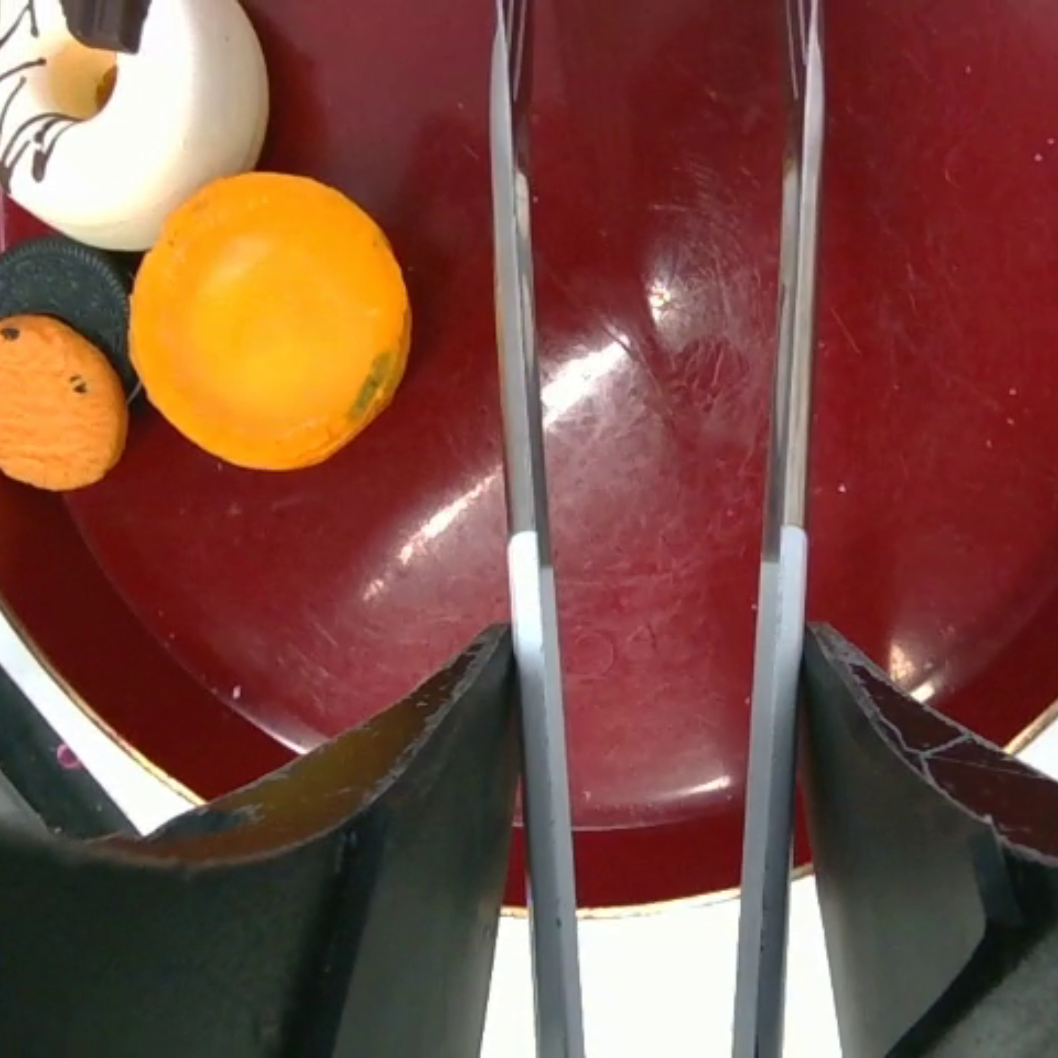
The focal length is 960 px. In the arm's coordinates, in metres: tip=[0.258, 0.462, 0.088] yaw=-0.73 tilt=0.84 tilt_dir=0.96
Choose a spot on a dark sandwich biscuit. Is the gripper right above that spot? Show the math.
Dark sandwich biscuit: pixel (69, 283)
Going straight down, the gripper lands at: (703, 586)
Gap right in the image ≈ -0.146 m
Gap up in the image ≈ 0.070 m
Image right, in the arm's axes = (cos(yaw), sin(yaw)) = (cos(-0.73), sin(-0.73)) = (0.745, -0.667)
Image up, in the arm's axes = (-sin(yaw), cos(yaw)) = (0.667, 0.745)
Move = gap right × image right + gap up × image up = -0.146 × (0.745, -0.667) + 0.070 × (0.667, 0.745) = (-0.062, 0.150) m
Target = tip + move = (0.258, 0.462) + (-0.062, 0.150) = (0.196, 0.612) m
Distance to move = √((-0.062)² + 0.150²) = 0.162 m
Lined up (within 0.02 m)? 0.162 ≥ 0.02, so no
